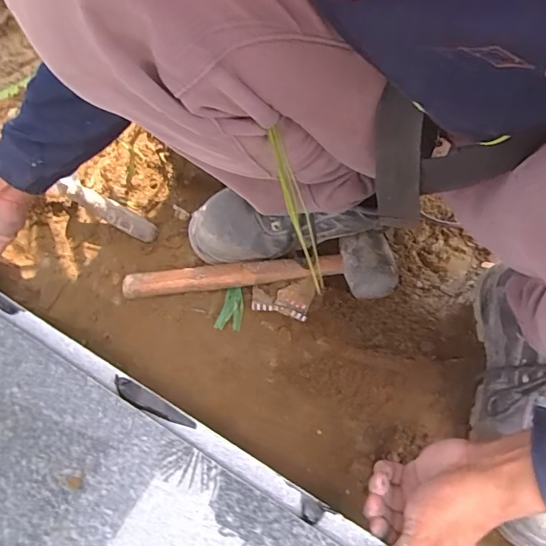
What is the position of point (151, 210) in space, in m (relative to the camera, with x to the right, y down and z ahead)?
(-0.174, -0.090, 0.619)

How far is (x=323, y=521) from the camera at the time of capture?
36.2 centimetres

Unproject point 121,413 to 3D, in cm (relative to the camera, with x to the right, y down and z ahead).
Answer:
(-13.7, 12.7, 39.2)

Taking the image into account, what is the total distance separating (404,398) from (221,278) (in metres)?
0.253

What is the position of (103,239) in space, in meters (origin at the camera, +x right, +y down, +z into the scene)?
(-0.232, -0.046, 0.594)

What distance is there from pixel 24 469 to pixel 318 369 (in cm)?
29.7

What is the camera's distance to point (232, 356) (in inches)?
20.13

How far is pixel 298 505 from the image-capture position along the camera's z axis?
0.370 meters

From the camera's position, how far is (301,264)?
54.4 centimetres

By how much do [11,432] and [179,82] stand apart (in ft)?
1.135

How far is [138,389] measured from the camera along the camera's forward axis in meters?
0.411

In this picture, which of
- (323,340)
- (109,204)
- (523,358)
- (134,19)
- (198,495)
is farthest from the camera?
(109,204)

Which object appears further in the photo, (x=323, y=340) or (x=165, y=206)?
(x=165, y=206)

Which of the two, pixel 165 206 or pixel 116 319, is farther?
pixel 165 206

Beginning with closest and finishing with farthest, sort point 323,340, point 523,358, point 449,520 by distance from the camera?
point 449,520 → point 523,358 → point 323,340

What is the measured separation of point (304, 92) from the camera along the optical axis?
0.251 meters

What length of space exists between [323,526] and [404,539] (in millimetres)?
67

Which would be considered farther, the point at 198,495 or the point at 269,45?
the point at 198,495

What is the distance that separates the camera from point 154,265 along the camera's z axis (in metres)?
0.578

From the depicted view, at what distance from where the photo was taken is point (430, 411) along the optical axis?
1.540 ft

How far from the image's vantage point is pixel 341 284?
0.550 meters

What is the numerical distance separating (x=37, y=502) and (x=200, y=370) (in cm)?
20.0

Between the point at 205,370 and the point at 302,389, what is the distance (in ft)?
0.377
